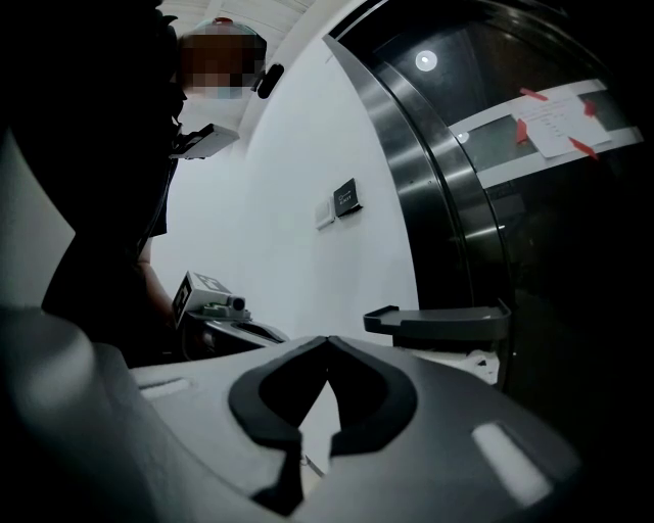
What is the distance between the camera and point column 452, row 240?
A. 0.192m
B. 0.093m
A
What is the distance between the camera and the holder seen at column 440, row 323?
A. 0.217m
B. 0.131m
B
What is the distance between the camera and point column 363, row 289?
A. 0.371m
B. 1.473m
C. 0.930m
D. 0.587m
A
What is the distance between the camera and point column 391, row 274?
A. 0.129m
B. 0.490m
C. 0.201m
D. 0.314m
D
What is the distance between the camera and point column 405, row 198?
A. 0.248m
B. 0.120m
A
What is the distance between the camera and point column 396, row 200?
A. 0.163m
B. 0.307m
B
